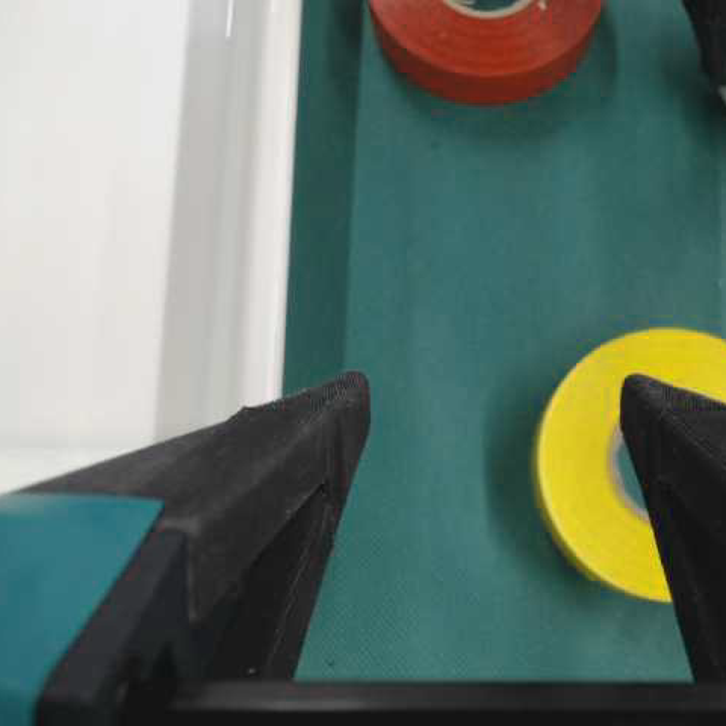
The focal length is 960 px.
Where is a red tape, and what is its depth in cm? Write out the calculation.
Pixel: (487, 46)
Edges: (386, 52), (583, 52)
Apparent size = 583 - 386 = 197 px
Physical size ≈ 6.0 cm
Depth = focal length · physical size / apparent size = 960 · 6.0 / 197 = 29.2 cm
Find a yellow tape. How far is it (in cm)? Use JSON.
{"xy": [577, 457], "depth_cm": 25.8}
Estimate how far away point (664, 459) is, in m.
0.139
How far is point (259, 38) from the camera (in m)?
0.259
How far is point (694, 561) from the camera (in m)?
0.133
